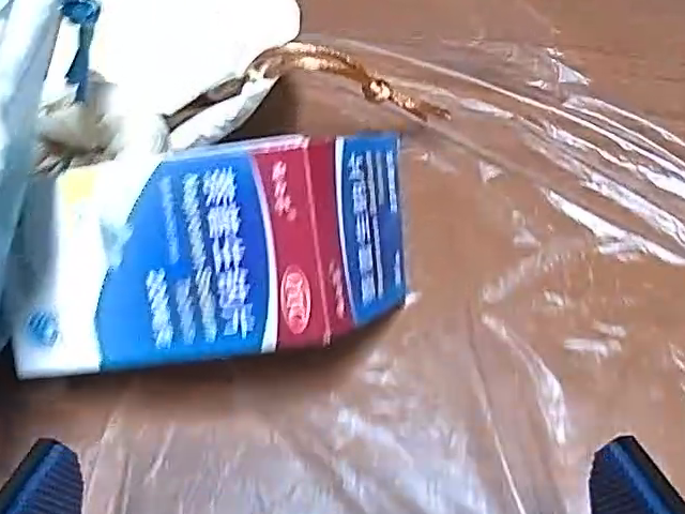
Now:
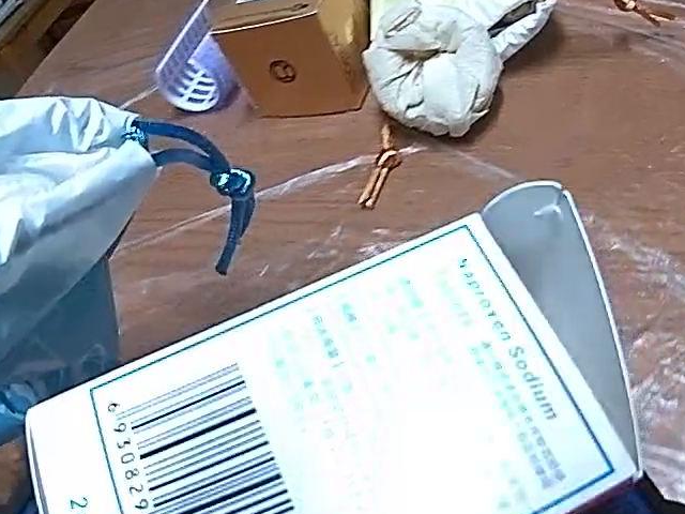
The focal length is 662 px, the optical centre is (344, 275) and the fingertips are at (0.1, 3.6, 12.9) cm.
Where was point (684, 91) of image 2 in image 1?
[443, 208]
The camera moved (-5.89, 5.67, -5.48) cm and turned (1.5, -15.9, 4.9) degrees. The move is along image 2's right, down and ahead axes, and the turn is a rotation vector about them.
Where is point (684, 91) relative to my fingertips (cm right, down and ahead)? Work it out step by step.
Match in image 1: (443, 208)
Lens distortion: too large to triangulate
Estimated depth ≈ 24.4 cm
Right of the camera ≈ 14.3 cm
Down from the camera ≈ -7.8 cm
From the fingertips = (right, down, depth) - fingertips = (14.3, -7.8, 24.4) - (0.1, 3.6, 12.9) = (14.2, -11.4, 11.5) cm
Between the fingers? no
